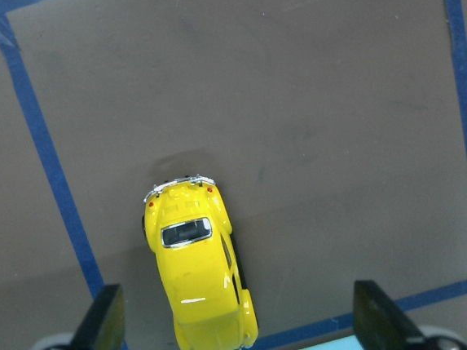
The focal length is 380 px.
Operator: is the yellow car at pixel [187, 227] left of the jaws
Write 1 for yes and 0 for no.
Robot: 1
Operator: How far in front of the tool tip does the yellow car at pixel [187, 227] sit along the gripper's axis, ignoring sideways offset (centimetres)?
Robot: 3.7 cm.
